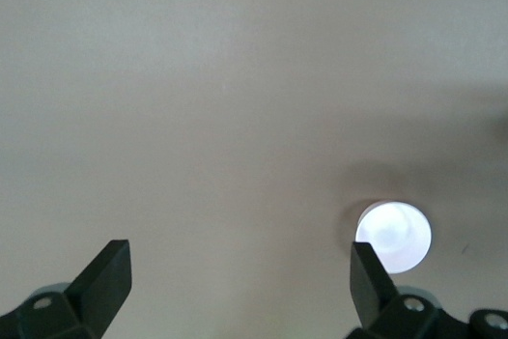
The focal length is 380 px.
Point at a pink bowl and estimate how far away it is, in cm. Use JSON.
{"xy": [393, 238], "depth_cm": 60.8}
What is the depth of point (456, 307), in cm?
63.3
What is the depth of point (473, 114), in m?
0.593
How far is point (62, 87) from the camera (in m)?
0.628
